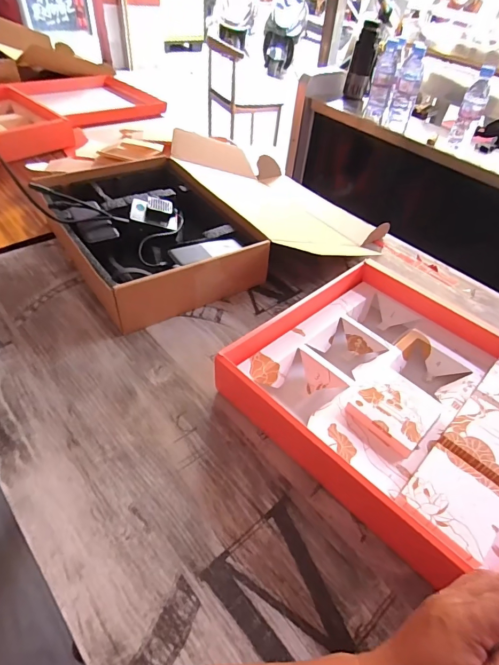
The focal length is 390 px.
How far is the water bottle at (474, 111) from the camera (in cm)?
99.5
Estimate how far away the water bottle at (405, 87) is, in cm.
112.3
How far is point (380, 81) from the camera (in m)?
1.11
